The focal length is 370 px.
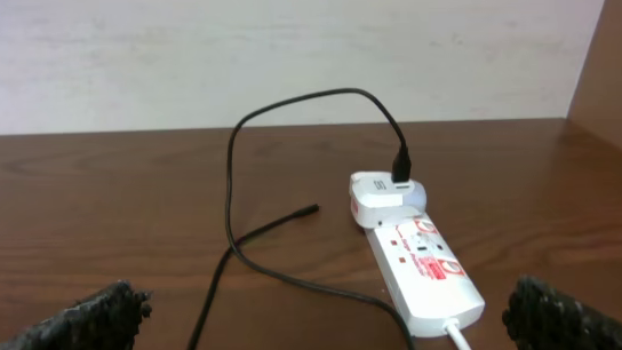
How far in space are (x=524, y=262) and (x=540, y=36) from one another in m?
0.413

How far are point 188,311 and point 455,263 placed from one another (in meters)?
0.220

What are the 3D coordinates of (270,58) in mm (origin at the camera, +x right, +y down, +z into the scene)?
(-59, -168, 541)

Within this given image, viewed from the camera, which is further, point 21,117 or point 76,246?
point 21,117

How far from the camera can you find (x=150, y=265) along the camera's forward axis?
0.338 meters

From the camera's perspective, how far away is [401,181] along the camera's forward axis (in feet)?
1.190

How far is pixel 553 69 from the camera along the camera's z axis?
23.66 inches

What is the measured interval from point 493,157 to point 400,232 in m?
0.251

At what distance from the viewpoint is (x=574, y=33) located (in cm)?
57.6

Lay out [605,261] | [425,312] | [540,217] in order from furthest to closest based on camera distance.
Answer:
[540,217] > [605,261] > [425,312]

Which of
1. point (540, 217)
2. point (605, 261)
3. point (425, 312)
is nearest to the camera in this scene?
point (425, 312)

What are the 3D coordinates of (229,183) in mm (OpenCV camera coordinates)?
(-98, 10, 448)

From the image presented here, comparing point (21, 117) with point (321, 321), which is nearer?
point (321, 321)

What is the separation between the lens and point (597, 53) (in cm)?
57.0

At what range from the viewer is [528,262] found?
13.13 inches

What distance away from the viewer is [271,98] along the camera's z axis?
0.571 meters

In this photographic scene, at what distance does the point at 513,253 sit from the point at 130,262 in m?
0.358

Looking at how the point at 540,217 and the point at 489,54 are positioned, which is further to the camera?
the point at 489,54

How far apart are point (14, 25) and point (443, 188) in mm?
585

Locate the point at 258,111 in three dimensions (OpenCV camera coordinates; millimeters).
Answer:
(-79, -97, 571)

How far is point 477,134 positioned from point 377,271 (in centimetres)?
35.1

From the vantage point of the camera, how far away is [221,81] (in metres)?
0.550

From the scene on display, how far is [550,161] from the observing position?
49.5cm
